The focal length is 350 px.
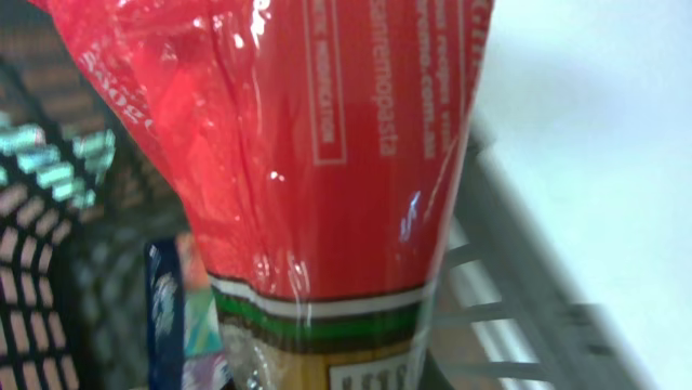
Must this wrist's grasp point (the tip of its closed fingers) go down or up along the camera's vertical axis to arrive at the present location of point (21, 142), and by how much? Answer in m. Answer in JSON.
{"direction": "up", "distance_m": 0.067}

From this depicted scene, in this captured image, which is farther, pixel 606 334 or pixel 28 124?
pixel 28 124

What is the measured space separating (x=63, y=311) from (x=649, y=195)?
464mm

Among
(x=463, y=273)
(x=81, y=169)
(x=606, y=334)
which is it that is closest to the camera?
(x=606, y=334)

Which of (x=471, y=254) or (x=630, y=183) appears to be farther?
(x=630, y=183)

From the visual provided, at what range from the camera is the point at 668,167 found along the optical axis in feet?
0.75

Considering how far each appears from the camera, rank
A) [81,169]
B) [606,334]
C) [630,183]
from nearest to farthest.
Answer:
[606,334] < [630,183] < [81,169]

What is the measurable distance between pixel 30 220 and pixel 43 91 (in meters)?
0.13

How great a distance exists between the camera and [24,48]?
17.9 centimetres

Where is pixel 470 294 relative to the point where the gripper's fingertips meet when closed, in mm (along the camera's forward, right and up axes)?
(116, 78, -26)

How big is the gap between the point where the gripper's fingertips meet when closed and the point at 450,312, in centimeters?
16.3

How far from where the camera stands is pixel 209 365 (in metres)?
0.27

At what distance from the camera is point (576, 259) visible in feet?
0.92

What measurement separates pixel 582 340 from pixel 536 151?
0.564 feet

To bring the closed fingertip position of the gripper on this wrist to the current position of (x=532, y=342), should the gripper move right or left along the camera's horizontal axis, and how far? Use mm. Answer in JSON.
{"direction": "right", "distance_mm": 100}

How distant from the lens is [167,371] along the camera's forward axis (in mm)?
263

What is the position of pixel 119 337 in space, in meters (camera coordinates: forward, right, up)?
(0.314, -0.202, -0.130)

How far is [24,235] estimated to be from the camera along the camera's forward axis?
270 mm

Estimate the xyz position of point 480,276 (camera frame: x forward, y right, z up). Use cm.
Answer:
(20.0, 7.9, -4.7)

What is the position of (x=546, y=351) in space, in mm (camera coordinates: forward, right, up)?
(177, 104, -80)

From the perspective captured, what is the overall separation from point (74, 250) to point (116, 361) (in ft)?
0.35

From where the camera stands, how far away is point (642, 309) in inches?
9.84

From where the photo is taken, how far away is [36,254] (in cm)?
28.5

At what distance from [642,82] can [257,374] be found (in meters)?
0.29

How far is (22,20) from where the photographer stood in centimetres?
16.9

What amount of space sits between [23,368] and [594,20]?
0.46 metres

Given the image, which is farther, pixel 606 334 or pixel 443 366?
pixel 443 366
